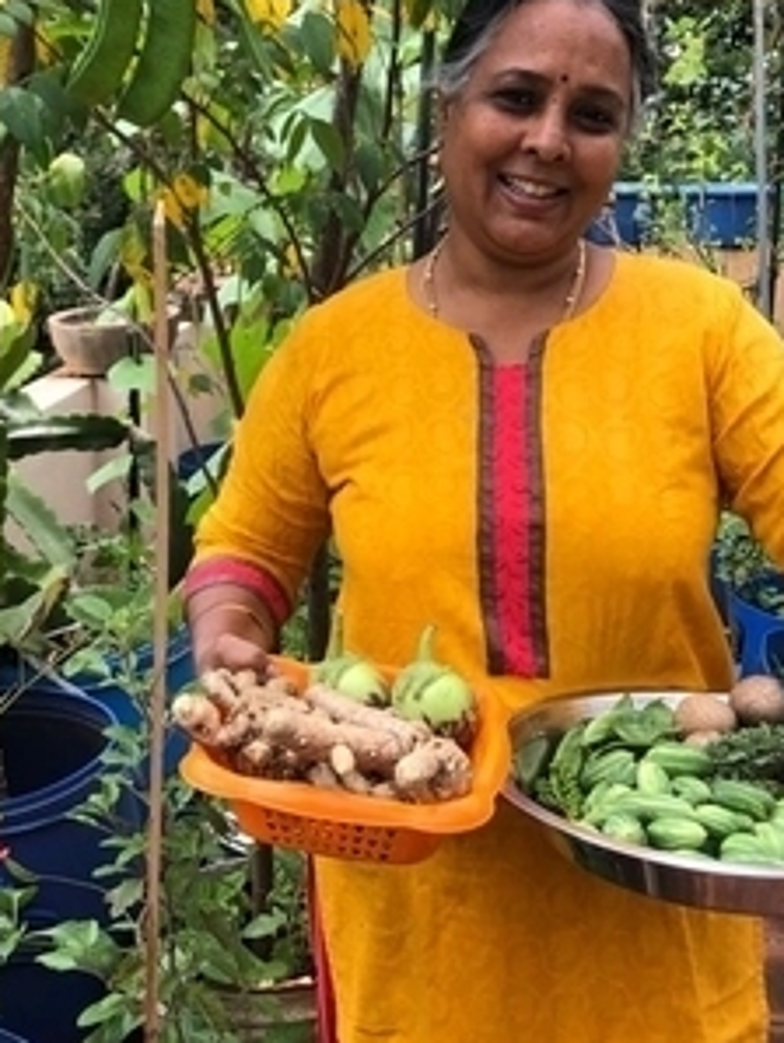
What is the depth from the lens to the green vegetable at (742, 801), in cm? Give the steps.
Edge pixels: (711, 782), (773, 810)
True span across the line of sight ≈ 4.8 cm
Span in the image = sqrt((773 - 711)^2 + (810 - 782)^2) = 68 px
Focal length ≈ 1620 px
Depth = focal length * true span / span in the image = 1620 * 4.8 / 68 = 114.4 cm
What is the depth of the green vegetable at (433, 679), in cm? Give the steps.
Edge pixels: (394, 677), (473, 728)
True span across the line of sight ≈ 6.6 cm
Span in the image = sqrt((473 - 394)^2 + (728 - 677)^2) = 94 px
Depth = focal length * true span / span in the image = 1620 * 6.6 / 94 = 113.7 cm
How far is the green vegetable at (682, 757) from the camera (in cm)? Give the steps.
Edge pixels: (646, 759), (710, 759)
True span across the line of sight ≈ 4.6 cm
Span in the image = 710 - 646 = 64 px
Depth = focal length * true span / span in the image = 1620 * 4.6 / 64 = 116.4 cm
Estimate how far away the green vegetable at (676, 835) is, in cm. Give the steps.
Edge pixels: (646, 833), (707, 833)
True span across the line of sight ≈ 4.1 cm
Span in the image = 707 - 646 = 61 px
Depth = focal length * true span / span in the image = 1620 * 4.1 / 61 = 108.9 cm
